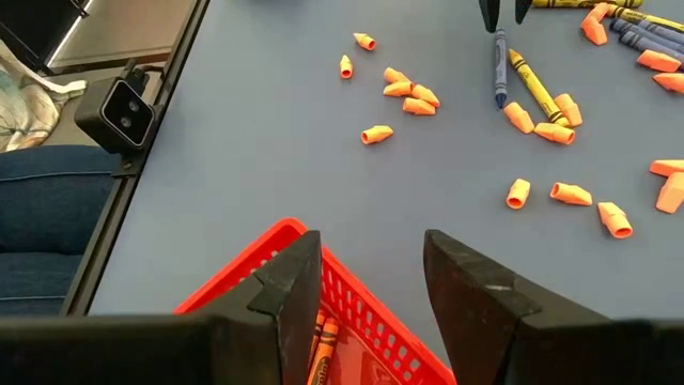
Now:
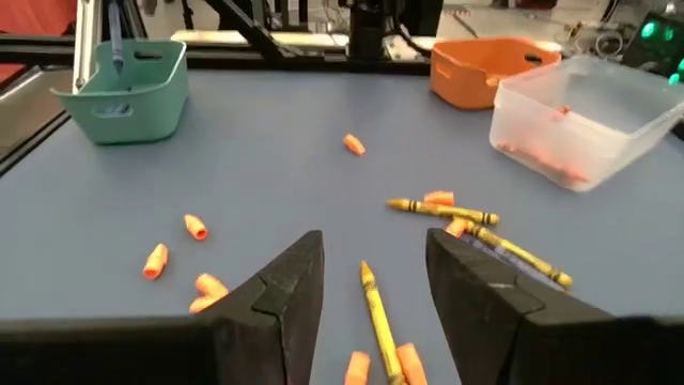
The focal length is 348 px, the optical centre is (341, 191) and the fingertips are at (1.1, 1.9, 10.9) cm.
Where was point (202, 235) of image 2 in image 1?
[372, 46]
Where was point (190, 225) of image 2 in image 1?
[361, 39]
